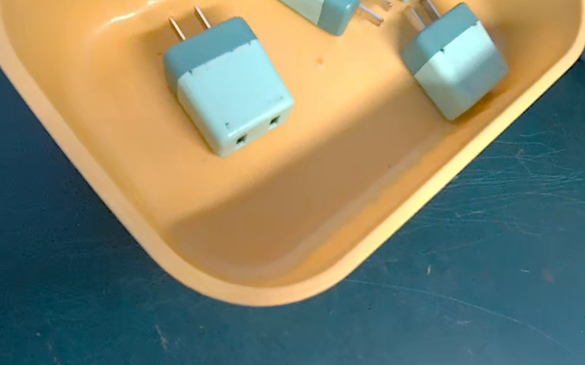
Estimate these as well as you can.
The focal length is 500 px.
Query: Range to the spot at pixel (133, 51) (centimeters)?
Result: Maybe 24.4 centimeters.
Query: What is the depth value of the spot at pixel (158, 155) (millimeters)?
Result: Roughly 237 millimeters from the viewpoint.
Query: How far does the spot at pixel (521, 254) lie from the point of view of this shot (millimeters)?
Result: Roughly 259 millimeters from the viewpoint.
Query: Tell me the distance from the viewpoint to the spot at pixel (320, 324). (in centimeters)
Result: I'd estimate 23.6 centimeters.
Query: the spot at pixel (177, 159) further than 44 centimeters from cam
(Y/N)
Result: N.
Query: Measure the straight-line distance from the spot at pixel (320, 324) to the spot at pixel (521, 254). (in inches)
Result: I'd say 4.6 inches.
